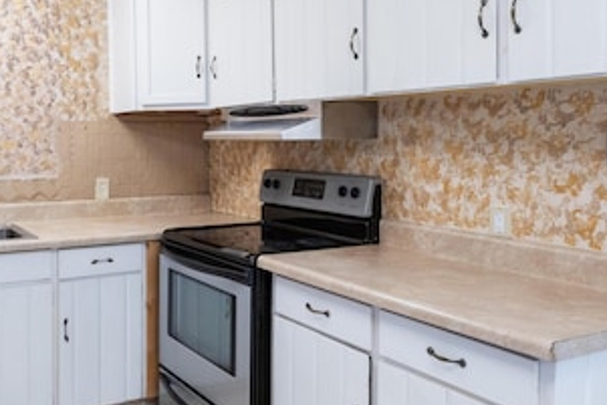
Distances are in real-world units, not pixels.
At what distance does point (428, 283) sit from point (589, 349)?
54cm

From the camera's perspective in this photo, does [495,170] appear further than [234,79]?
No

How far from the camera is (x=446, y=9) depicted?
200 cm

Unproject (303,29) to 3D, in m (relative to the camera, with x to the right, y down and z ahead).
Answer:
(-0.01, -0.71, 2.56)

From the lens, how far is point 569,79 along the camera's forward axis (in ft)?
5.84

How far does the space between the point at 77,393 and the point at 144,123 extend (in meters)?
1.53

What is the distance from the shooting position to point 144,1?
3108 millimetres

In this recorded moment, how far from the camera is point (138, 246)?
293 centimetres

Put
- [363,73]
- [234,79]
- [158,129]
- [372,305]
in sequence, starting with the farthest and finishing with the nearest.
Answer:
[158,129] > [234,79] > [363,73] > [372,305]

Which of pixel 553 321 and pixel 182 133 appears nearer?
pixel 553 321

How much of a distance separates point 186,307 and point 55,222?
96 cm

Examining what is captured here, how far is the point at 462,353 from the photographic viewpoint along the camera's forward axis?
5.67 ft

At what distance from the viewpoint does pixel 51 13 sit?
3.15 meters

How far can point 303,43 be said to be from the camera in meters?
2.57

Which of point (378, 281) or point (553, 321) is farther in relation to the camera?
point (378, 281)

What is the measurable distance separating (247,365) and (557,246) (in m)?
1.11

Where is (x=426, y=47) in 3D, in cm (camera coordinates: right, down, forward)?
(38, -50, 208)

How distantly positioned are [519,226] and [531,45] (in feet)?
2.25

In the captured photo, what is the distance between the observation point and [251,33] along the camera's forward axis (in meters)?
2.86

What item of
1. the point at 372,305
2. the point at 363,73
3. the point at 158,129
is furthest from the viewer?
the point at 158,129

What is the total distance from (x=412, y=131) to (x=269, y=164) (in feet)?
3.21

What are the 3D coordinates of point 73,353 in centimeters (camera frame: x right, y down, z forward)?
(-104, 68, 279)

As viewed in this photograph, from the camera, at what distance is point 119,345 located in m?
2.93
